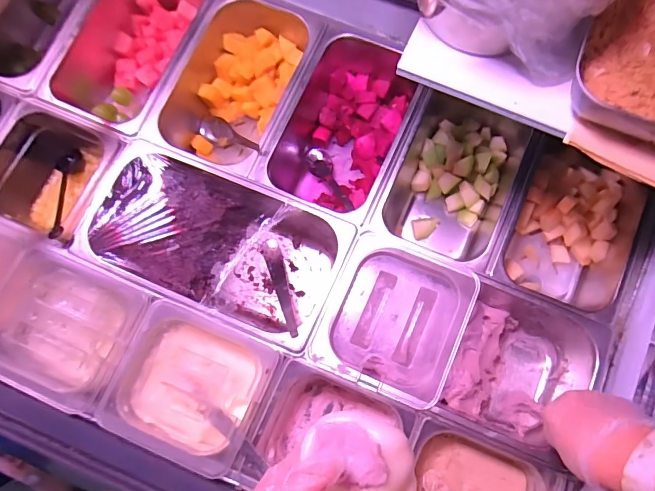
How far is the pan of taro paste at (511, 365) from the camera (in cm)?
53.4
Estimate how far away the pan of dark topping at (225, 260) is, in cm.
57.4
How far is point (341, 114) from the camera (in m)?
0.55
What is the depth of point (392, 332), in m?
0.49
